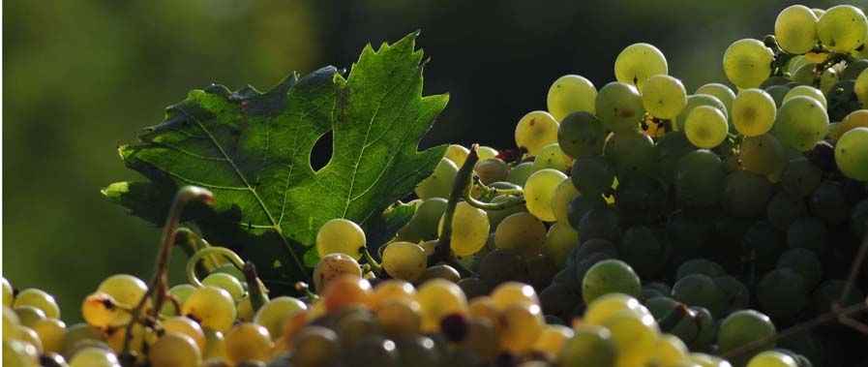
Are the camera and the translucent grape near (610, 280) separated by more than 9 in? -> Yep
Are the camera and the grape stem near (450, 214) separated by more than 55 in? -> Nope
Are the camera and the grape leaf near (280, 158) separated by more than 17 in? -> Yep
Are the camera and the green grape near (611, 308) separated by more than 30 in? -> Nope
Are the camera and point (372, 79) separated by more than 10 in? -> Yep
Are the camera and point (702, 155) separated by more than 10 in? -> Yep
